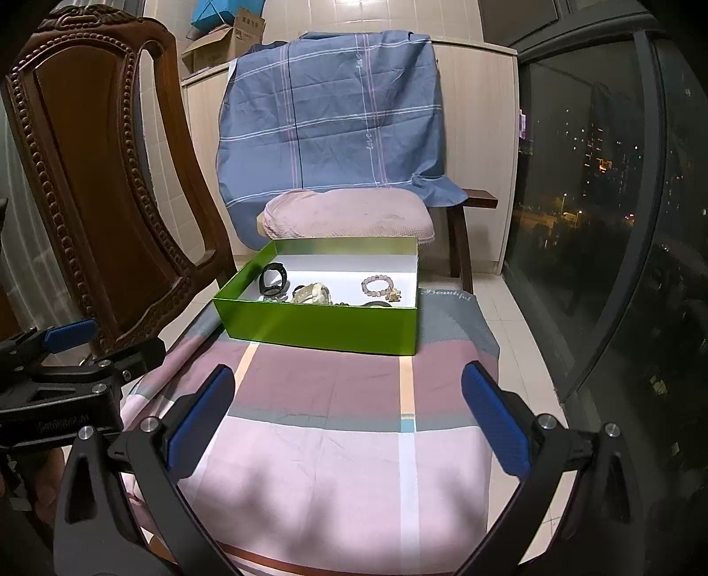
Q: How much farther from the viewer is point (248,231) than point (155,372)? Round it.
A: 75 centimetres
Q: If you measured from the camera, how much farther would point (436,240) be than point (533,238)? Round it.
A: 26 centimetres
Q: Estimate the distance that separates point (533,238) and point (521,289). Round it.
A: 23 centimetres
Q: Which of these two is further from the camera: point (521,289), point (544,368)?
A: point (521,289)
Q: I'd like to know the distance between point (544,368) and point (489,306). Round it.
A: 38 centimetres
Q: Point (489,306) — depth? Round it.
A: 105 centimetres
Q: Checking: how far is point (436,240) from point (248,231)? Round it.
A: 82 centimetres
